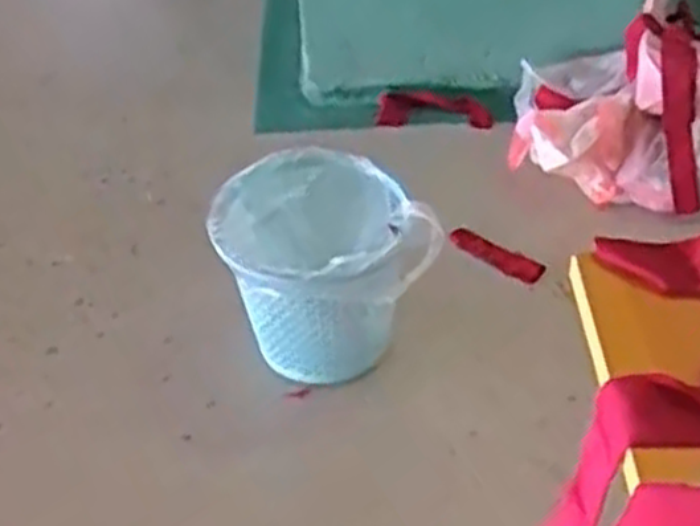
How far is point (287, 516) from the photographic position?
52.60 inches

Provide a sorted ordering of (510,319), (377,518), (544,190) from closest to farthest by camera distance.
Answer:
(377,518) → (510,319) → (544,190)

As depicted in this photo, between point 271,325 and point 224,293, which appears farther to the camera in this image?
point 224,293

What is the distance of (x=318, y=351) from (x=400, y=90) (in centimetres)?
66.5

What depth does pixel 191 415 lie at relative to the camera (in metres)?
1.458

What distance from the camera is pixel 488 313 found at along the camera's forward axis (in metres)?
1.488

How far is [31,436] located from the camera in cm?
145.6

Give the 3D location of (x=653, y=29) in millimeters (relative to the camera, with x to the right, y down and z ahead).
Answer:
(476, -366, 1673)

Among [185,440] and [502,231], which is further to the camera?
[502,231]

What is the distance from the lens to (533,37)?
2032 millimetres

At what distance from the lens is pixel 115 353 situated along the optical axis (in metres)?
1.558

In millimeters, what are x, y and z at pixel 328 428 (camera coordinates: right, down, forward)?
(-28, 217, 1379)

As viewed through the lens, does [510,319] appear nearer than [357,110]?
Yes

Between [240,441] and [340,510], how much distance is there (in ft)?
0.606

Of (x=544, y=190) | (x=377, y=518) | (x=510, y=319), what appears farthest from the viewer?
(x=544, y=190)

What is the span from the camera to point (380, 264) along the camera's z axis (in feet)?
4.349

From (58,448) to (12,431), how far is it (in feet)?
0.231

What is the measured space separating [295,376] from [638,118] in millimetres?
687

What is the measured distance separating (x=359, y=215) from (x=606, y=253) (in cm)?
95.1

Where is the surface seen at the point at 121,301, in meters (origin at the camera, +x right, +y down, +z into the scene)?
(-0.352, 0.059, 1.606)

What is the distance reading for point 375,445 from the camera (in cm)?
136.4

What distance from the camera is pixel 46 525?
1.389 m

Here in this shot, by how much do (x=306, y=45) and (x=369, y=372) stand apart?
0.686 metres
